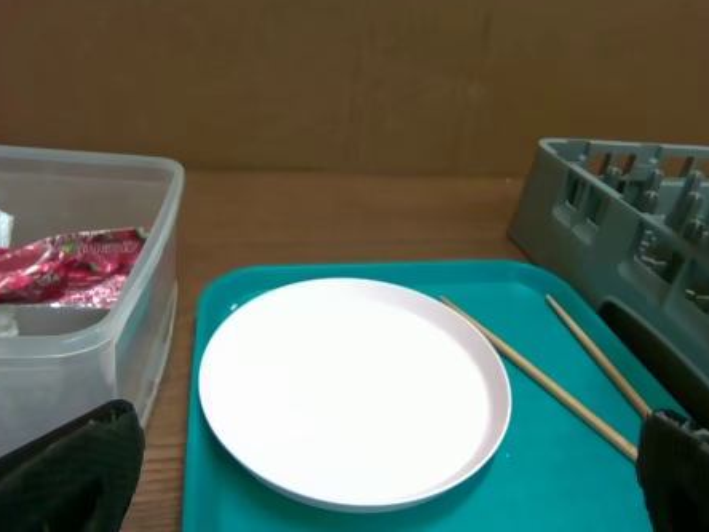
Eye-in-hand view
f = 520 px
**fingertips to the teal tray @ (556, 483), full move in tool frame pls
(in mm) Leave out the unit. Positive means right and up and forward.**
+93, -175, +132

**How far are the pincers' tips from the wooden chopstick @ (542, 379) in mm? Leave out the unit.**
287

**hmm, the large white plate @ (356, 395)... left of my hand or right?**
left

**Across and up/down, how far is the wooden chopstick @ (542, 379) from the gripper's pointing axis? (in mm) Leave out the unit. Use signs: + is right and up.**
+103, -167

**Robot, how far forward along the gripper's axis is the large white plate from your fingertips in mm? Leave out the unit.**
177

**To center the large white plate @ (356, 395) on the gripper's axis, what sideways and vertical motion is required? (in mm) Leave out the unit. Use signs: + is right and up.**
-22, -151

